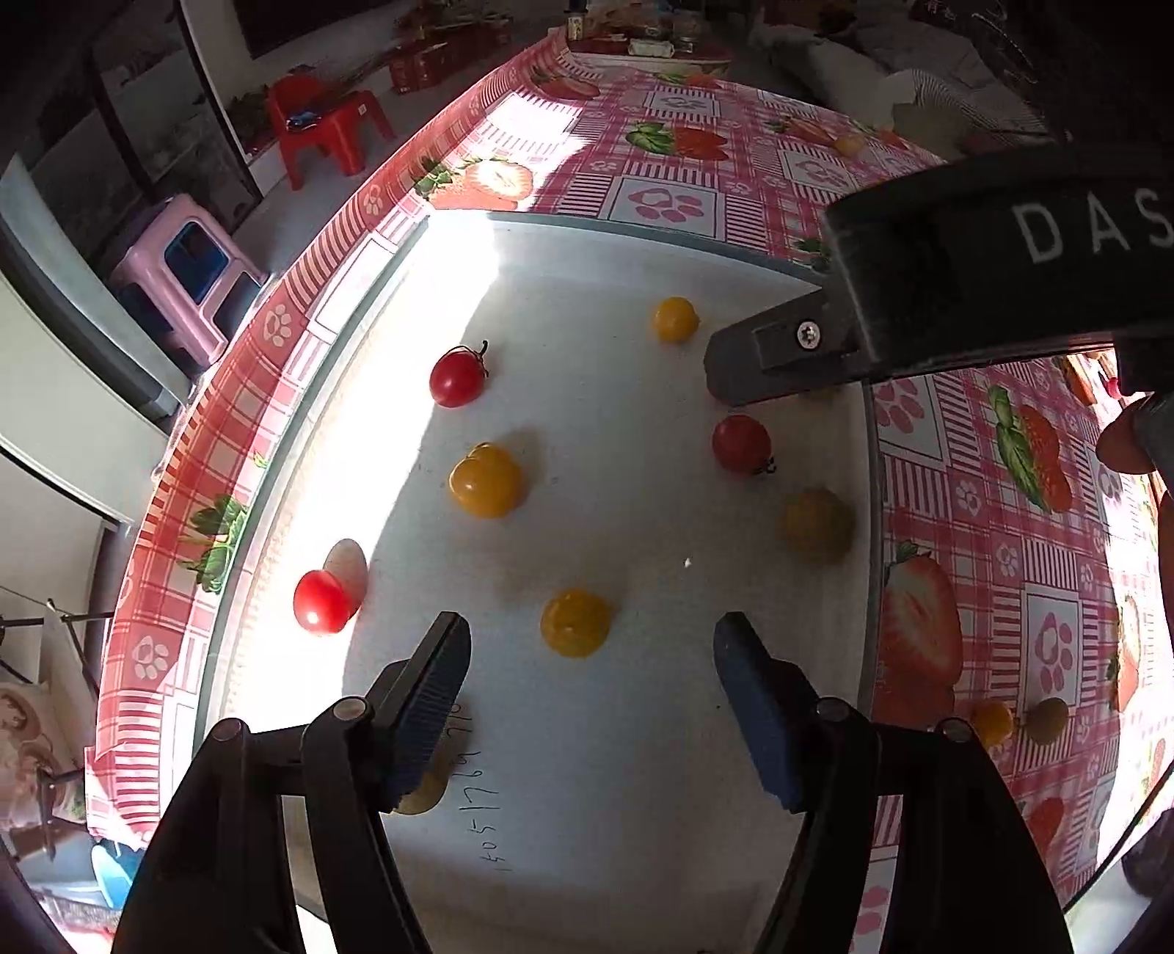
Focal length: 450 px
the yellow tomato at <577, 622> z distance from camera: 13 cm
line length the yellow tomato at <577, 622> to the white tray at <624, 771>: 5 cm
the white tray at <624, 771> camera range: 13 cm
the yellow tomato at <577, 622> - width: 2 cm
